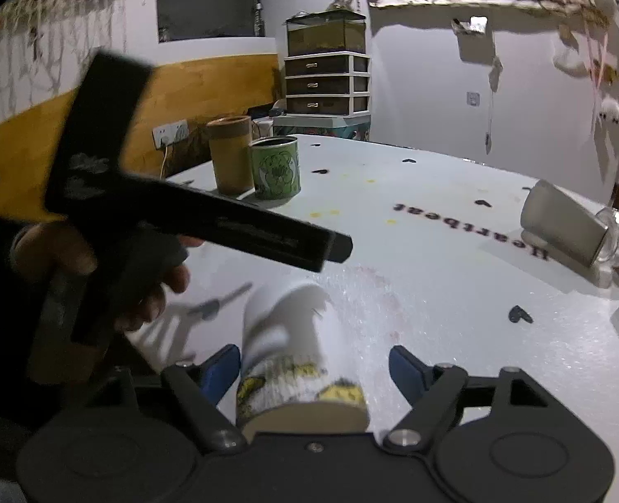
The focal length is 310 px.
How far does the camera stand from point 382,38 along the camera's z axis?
107.3cm

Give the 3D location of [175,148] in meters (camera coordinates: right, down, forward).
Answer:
(-0.549, -0.430, 1.121)

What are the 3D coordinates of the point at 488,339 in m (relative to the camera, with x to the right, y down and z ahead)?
(0.138, 0.066, 0.199)

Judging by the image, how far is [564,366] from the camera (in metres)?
0.162

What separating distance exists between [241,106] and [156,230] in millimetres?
1435

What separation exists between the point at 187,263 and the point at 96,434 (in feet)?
0.960

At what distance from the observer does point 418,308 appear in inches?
9.32

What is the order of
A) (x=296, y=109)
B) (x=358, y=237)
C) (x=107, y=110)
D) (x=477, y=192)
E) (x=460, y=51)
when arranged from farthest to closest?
(x=296, y=109)
(x=460, y=51)
(x=477, y=192)
(x=358, y=237)
(x=107, y=110)

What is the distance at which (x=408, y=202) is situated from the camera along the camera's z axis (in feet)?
1.362

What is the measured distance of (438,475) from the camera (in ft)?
0.133

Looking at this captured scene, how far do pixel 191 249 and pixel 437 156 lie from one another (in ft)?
1.820

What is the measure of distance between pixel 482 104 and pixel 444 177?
782mm

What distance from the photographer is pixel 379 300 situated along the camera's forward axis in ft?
0.818

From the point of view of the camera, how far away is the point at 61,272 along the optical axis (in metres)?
0.119

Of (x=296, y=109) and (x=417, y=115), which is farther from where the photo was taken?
(x=296, y=109)

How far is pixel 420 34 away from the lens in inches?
38.05

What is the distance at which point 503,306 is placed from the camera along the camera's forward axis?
0.227 metres

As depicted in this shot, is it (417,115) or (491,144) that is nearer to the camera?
(491,144)

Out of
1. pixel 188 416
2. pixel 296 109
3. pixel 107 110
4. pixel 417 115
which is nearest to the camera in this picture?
pixel 188 416

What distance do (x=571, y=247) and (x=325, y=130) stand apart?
103.6 centimetres

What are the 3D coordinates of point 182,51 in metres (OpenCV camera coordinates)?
(-0.545, -0.871, 1.031)

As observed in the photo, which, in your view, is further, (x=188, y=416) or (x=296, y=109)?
(x=296, y=109)

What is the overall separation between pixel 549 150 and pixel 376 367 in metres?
1.201
